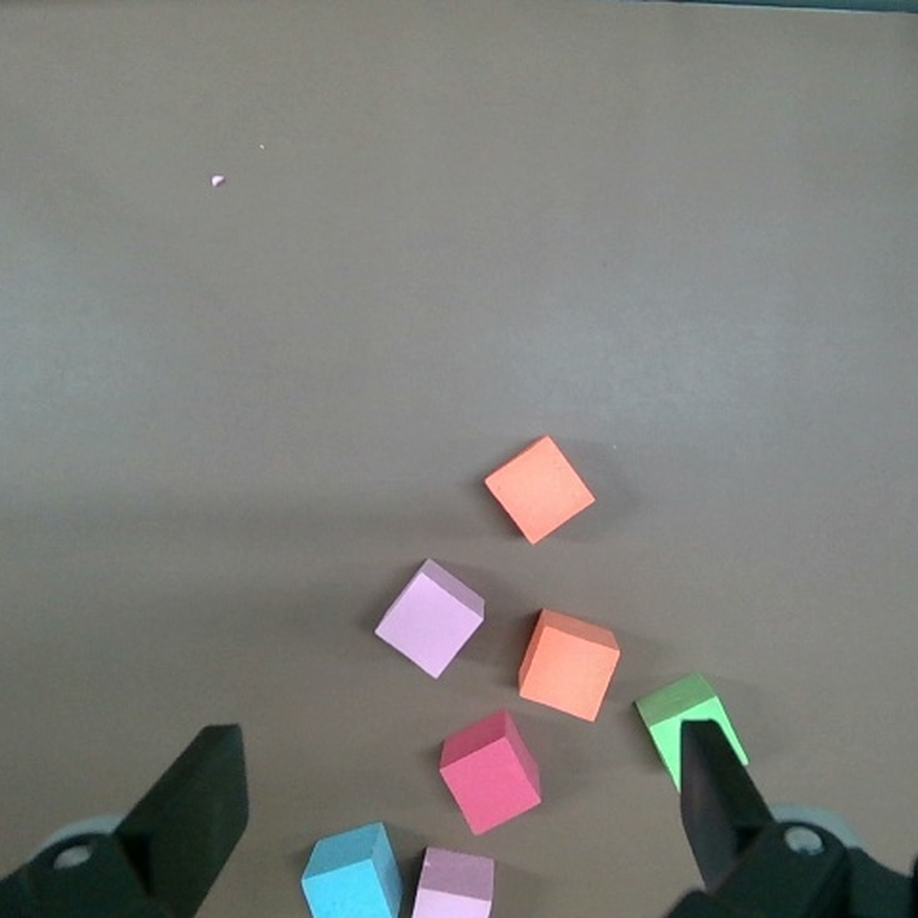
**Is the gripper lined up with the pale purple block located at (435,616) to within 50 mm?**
No.

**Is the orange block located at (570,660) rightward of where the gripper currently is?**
Yes.

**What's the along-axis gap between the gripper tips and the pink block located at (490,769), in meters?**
0.383

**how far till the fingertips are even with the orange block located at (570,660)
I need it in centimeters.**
38.3

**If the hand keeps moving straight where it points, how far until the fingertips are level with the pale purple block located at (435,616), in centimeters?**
38.3

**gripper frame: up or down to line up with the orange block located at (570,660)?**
down

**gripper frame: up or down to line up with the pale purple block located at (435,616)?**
down

